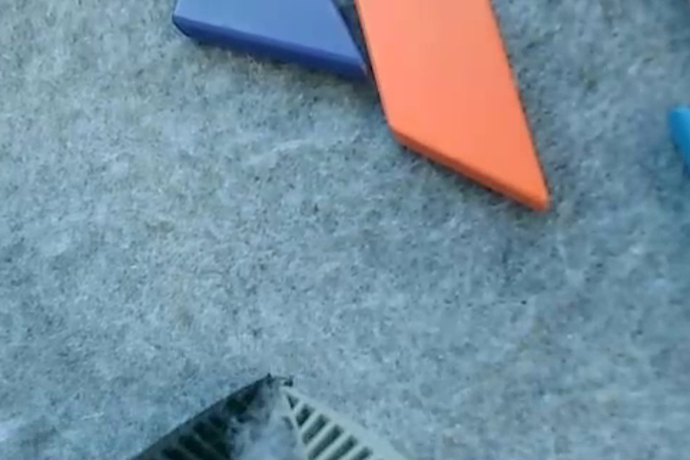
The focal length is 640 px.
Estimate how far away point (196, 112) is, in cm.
15.2
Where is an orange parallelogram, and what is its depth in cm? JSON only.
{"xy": [437, 50], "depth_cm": 12.8}
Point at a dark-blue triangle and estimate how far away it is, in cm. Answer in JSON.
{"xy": [259, 2], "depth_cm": 13.9}
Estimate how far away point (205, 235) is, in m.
0.149
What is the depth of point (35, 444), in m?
0.157
